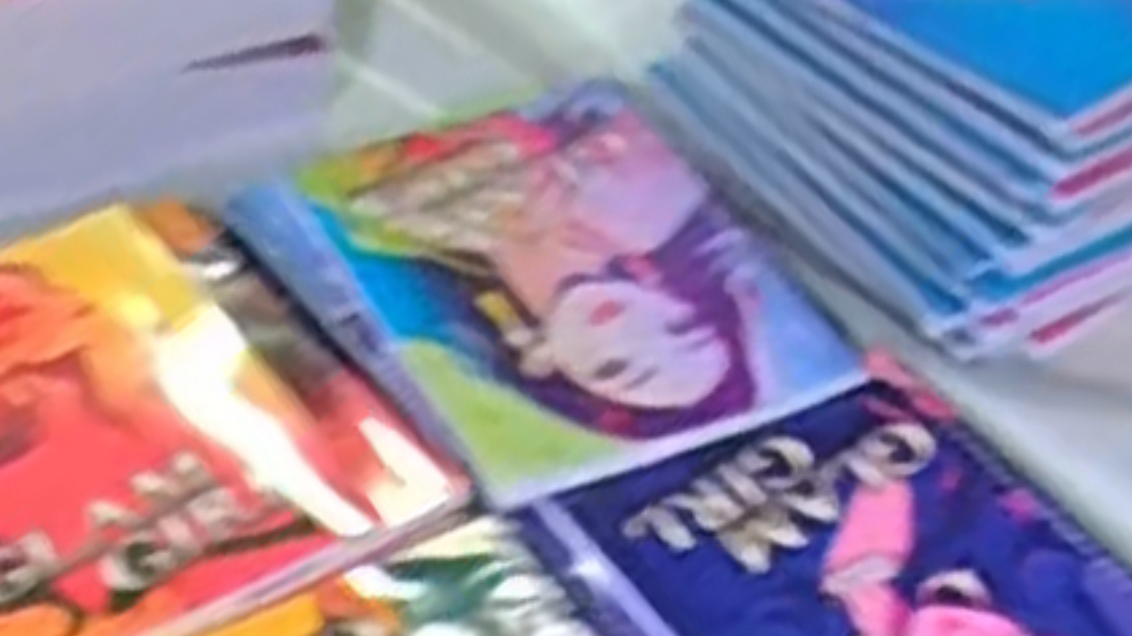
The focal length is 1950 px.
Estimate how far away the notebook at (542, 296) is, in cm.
72.6
